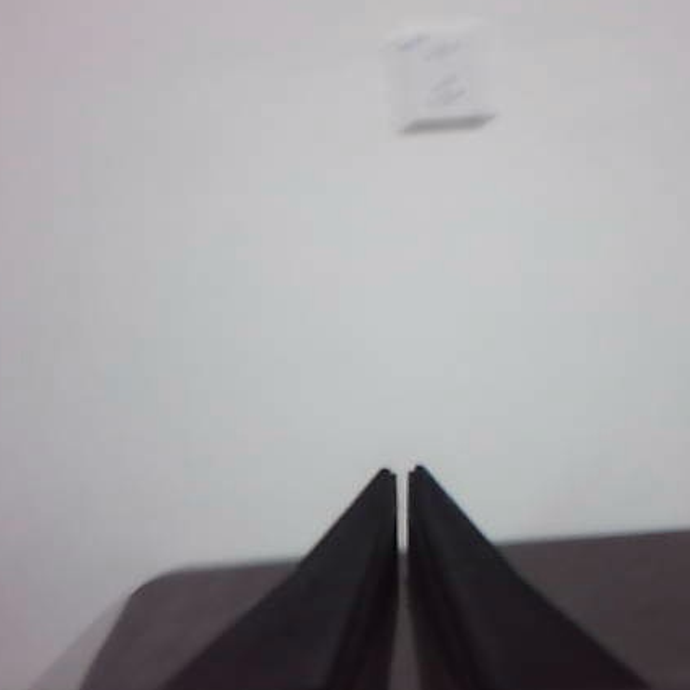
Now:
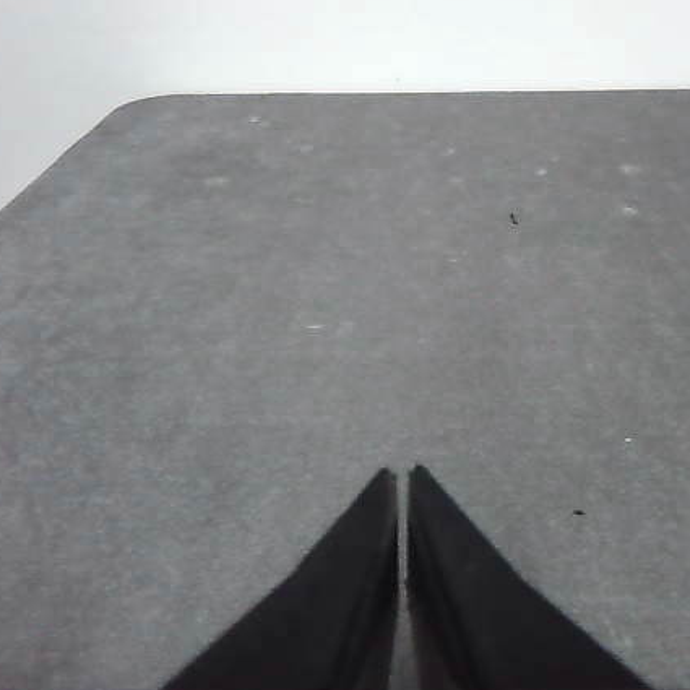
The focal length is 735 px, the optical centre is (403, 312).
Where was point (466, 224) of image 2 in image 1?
out of view
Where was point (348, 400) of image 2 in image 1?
out of view
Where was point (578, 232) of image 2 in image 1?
out of view
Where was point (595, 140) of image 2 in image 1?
hidden
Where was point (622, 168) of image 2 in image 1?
hidden
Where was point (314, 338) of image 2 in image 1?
out of view
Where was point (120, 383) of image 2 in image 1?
out of view
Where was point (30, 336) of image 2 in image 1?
out of view
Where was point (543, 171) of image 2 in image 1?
hidden
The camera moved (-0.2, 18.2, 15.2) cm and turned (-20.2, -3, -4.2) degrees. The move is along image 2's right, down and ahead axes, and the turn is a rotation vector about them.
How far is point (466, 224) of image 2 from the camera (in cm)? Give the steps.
Match in image 1: out of view, so can't triangulate
Depth ≈ 46.6 cm
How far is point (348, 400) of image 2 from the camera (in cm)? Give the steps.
Match in image 1: out of view, so can't triangulate
Depth ≈ 32.4 cm
